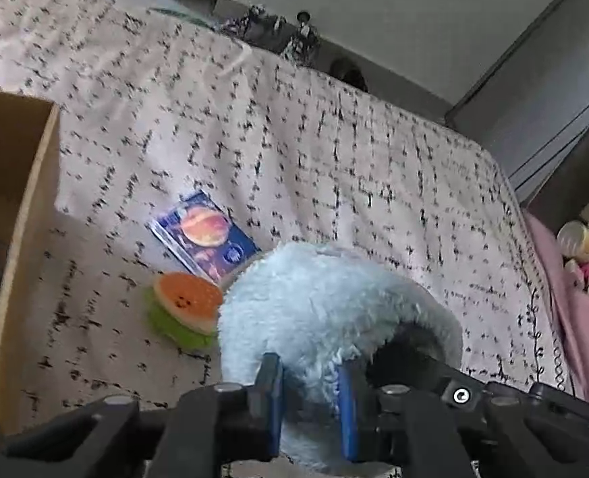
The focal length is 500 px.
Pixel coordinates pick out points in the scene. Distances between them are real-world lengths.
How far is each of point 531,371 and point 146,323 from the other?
1.277ft

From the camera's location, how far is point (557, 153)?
121.8cm

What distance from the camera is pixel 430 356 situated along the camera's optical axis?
152mm

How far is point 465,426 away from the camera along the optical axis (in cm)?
9.0

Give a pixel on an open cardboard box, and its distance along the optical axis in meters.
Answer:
[28,228], 0.227 meters

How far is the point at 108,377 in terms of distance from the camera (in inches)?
11.24

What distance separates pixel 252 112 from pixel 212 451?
1.513 ft

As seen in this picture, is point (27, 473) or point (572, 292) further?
point (572, 292)

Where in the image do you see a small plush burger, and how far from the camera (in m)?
[183,308], 0.308 m

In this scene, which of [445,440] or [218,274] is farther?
[218,274]

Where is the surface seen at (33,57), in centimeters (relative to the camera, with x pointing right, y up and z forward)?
(-24.8, 17.2, 40.7)

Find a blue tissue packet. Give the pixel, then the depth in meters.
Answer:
[204,244], 0.363 meters

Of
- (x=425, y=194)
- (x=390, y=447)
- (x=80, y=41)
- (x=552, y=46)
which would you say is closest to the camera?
(x=390, y=447)

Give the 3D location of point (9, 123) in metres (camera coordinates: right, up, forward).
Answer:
(-0.176, 0.072, 0.269)

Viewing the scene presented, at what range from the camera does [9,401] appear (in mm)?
195

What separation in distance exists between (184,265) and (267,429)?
27.9cm

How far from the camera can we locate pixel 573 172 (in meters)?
0.697

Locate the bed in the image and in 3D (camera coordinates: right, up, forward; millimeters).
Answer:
(319, 133), at (27, 117, 544)

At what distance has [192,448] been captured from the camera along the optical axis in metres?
0.077

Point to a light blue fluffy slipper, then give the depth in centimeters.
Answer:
(326, 308), 14.3 centimeters

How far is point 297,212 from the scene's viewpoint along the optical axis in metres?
0.457

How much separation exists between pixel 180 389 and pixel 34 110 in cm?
19.6
